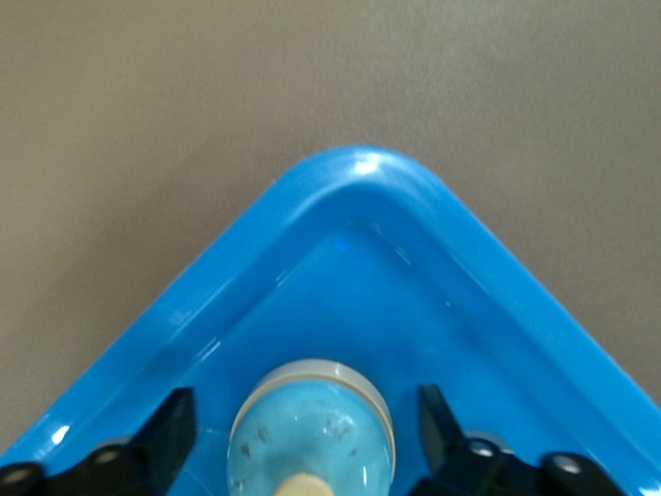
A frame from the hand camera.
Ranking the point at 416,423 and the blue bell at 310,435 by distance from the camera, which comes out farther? the point at 416,423
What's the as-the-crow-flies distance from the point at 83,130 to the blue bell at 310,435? 6.0 inches
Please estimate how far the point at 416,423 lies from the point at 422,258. 2.7 inches
